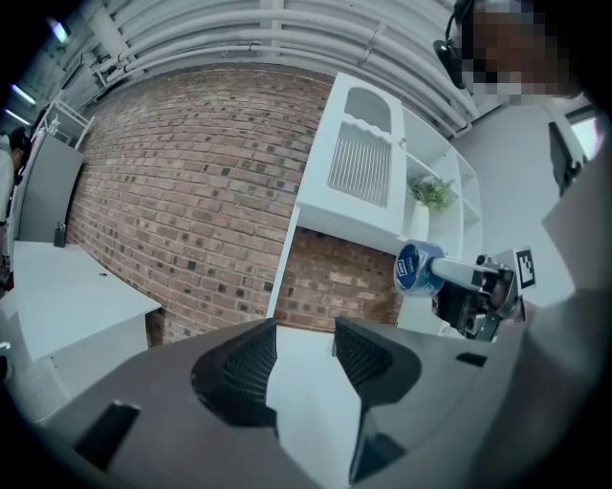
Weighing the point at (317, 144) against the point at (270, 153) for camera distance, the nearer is the point at (317, 144).
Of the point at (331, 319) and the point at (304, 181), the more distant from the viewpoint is the point at (331, 319).
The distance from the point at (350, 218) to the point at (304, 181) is 6 inches.
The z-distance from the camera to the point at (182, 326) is 22 inches.
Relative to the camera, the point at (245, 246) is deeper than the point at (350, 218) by 11 inches.
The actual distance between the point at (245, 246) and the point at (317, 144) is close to 20 inches.
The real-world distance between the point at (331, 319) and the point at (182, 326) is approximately 31 inches.
